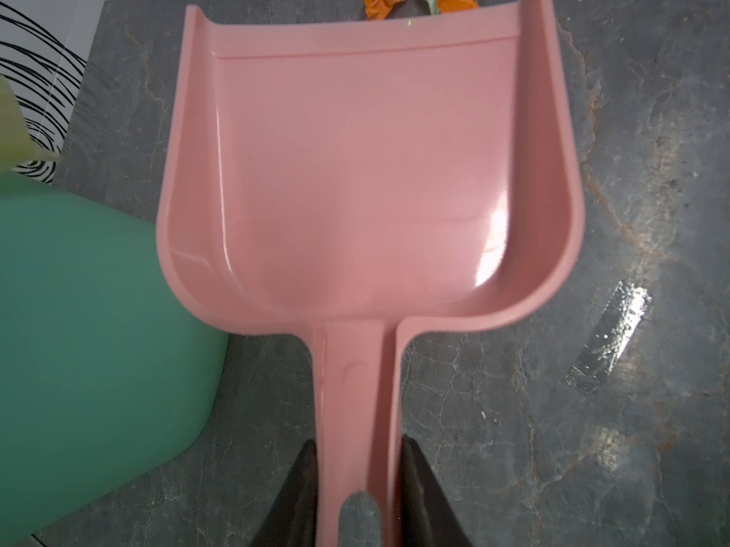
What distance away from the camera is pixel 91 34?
434 millimetres

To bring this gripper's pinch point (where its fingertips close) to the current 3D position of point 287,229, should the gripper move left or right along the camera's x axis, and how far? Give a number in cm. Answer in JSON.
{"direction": "left", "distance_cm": 3.1}

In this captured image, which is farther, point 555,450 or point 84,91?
point 84,91

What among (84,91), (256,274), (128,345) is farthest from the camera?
(84,91)

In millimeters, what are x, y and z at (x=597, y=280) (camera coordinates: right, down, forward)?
(149, 4, 198)

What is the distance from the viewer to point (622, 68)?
8.28 inches

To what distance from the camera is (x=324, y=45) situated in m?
0.133

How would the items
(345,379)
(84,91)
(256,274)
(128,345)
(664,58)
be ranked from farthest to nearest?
1. (84,91)
2. (664,58)
3. (128,345)
4. (256,274)
5. (345,379)

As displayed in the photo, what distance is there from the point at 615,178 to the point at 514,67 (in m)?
0.132

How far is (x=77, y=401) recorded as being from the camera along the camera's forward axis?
15.6 cm

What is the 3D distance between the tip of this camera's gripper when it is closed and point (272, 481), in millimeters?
203

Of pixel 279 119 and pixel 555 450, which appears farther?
pixel 555 450

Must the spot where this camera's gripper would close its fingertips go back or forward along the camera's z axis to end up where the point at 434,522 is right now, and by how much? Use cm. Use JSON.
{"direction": "back", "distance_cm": 3.1}

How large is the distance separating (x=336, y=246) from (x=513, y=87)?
92 millimetres

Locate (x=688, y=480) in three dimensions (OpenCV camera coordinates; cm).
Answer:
(18.2, 10.9, 17.2)

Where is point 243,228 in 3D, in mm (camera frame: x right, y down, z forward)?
(-52, -18, 130)

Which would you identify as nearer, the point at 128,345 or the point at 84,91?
the point at 128,345

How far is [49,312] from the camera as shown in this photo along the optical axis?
0.138m

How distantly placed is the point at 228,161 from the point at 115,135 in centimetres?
35.6

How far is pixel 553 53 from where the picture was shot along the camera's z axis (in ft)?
0.362

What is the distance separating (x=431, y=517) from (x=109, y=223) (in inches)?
8.62

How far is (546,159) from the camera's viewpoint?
0.354 ft

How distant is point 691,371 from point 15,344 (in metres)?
0.343

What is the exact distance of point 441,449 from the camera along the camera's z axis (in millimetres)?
213

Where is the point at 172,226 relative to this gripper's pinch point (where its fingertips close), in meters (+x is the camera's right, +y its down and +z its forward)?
(-0.064, -0.067, 0.010)

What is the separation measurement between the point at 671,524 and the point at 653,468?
2.8cm

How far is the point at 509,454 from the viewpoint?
200 millimetres
